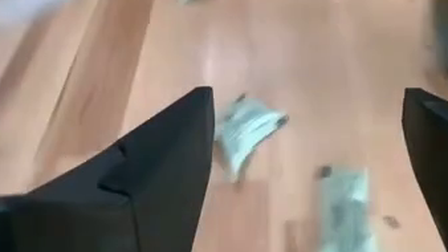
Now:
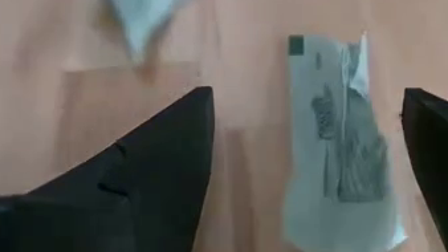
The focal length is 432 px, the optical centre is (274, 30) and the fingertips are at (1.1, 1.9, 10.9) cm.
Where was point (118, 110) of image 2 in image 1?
[223, 209]
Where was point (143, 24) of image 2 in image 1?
[238, 157]
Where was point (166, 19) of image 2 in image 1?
[250, 154]
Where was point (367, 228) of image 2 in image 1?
out of view
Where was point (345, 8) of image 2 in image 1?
[356, 148]
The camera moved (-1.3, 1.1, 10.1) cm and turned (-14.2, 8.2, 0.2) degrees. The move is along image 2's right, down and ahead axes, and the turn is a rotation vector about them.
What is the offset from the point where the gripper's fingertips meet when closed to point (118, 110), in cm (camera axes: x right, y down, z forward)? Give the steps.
In image 1: (223, 209)
Lens distortion: small
Corrected for the turn = (223, 209) rotated by (14.2, -8.2, -0.2) degrees = (165, 96)
Shift in x = 165 - 118 = 47 px
Pixels from centre = 165 - 274 = -109 px
Depth = (focal length · move right - pixels from centre · move ahead) / shift = (432 · (-1.3) - (-109) · 10.1) / 47 = (-561.6 - (-1100.9)) / 47 = 539.3 / 47 = 11.5 cm
Right of the camera = (x - centre x) · depth / focal length = (118 - 274) · 11.5 / 432 = -4.2 cm
Down from the camera = (y - centre y) · depth / focal length = (110 - 30) · 11.5 / 432 = 2.1 cm
Offset = (right, down, depth) - fingertips = (-4.2, 2.1, 11.5) - (1.1, 1.9, 10.9) = (-5.3, 0.2, 0.6) cm
Between the fingers? no
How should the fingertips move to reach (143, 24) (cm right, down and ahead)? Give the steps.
In image 1: (238, 157)
Lens distortion: small
Corrected for the turn = (238, 157) rotated by (14.2, -8.2, -0.2) degrees = (177, 48)
Shift in x = 177 - 143 = 34 px
Pixels from centre = 177 - 274 = -97 px
Depth = (focal length · move right - pixels from centre · move ahead) / shift = (432 · (-1.3) - (-97) · 10.1) / 34 = (-561.6 - (-979.7)) / 34 = 418.1 / 34 = 12.3 cm
Right of the camera = (x - centre x) · depth / focal length = (143 - 274) · 12.3 / 432 = -3.7 cm
Down from the camera = (y - centre y) · depth / focal length = (24 - 30) · 12.3 / 432 = -0.2 cm
Offset = (right, down, depth) - fingertips = (-3.7, -0.2, 12.3) - (1.1, 1.9, 10.9) = (-4.8, -2.1, 1.4) cm
Between the fingers? no
